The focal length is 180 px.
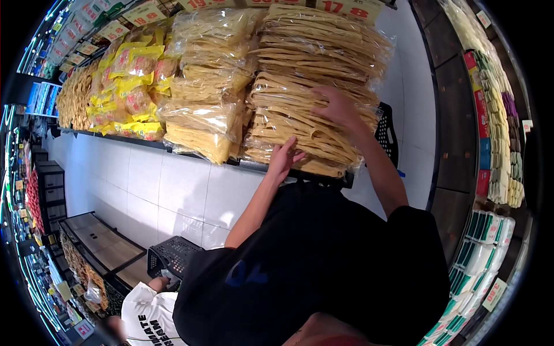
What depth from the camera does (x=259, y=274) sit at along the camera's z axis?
0.234m

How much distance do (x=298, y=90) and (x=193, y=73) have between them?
41.8cm

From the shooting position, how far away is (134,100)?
55.2 centimetres

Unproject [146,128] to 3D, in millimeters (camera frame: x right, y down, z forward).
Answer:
(-535, -202, 640)

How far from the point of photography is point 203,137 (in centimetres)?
56.9

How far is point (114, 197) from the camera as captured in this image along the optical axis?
195.2 cm

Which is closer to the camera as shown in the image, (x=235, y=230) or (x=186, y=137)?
(x=235, y=230)

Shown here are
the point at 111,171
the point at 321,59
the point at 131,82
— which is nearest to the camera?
the point at 321,59

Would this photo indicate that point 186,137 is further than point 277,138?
Yes

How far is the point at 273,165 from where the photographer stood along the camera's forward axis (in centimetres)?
49.6

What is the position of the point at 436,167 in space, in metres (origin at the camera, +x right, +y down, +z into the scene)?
(1.788, -0.071, 1.207)

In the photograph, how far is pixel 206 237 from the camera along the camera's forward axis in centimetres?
166.7

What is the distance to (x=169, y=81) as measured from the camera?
0.570 meters

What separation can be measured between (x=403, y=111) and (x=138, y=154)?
3.030 meters

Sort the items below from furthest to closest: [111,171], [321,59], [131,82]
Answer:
[111,171] > [131,82] > [321,59]

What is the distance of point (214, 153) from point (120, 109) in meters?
0.584

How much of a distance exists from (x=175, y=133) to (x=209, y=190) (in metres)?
1.082

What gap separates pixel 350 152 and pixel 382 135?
78.7 centimetres

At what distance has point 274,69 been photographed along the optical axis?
0.514 metres

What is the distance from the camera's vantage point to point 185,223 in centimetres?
169.8

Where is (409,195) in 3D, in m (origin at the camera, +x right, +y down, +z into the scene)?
(1.428, 0.214, 1.339)

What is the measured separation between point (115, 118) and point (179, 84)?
40.7 cm
